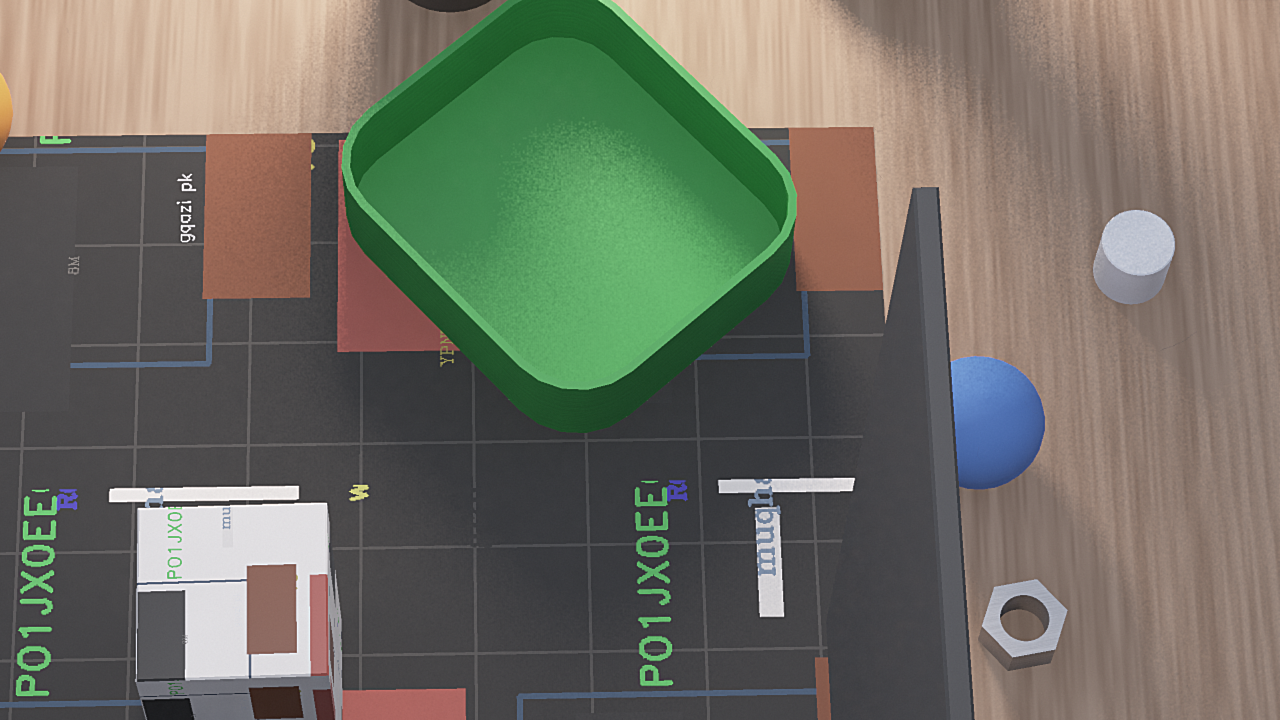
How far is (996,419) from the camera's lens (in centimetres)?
159.6

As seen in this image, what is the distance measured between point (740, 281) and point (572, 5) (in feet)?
0.525

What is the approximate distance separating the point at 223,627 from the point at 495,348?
211 mm

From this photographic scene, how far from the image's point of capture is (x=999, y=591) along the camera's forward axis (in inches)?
63.13

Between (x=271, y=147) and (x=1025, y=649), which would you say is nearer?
(x=1025, y=649)

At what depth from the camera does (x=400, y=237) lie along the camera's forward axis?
1633 mm

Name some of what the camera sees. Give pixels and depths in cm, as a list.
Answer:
- cylinder [1133,256]: 165.7 cm
- box [238,613]: 147.0 cm

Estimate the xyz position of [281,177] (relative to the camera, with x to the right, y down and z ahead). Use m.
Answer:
(-0.159, -0.081, 1.695)

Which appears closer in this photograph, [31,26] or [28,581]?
[28,581]

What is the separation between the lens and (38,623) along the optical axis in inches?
63.14

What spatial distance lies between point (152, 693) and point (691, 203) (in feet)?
1.194

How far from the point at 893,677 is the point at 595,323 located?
462 millimetres

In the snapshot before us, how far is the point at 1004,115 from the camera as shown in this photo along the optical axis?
1.719 m

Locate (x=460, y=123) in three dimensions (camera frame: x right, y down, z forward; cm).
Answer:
(-8.0, -10.6, 170.6)

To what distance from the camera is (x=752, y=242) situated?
168.4 centimetres

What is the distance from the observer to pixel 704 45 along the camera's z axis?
1.730 m

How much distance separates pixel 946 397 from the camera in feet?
3.687
